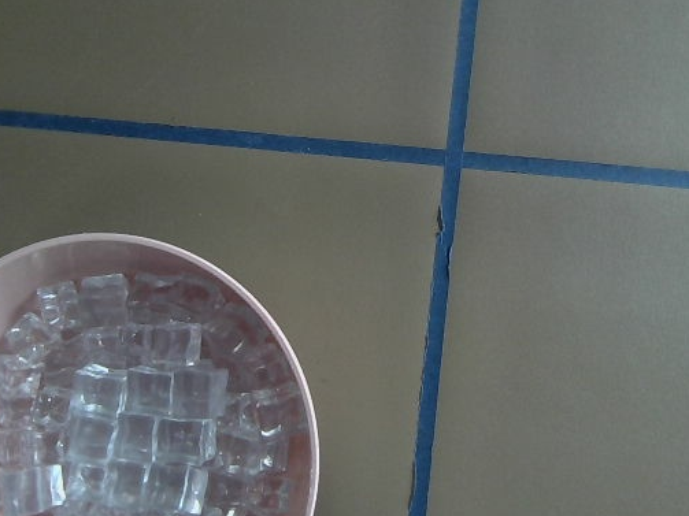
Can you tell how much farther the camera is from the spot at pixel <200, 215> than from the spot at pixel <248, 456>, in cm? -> ~6.5 cm
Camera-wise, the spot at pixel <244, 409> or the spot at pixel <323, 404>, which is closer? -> the spot at pixel <244, 409>
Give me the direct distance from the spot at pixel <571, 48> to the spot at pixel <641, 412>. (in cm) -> ~21.9 cm
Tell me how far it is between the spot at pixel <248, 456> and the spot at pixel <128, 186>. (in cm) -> ~18.2 cm
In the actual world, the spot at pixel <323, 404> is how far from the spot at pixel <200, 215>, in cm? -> ~13.6 cm
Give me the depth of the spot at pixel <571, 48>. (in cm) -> ~37.2 cm
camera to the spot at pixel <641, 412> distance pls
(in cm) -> ~35.8 cm
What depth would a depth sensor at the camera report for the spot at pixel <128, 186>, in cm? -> ~39.7 cm
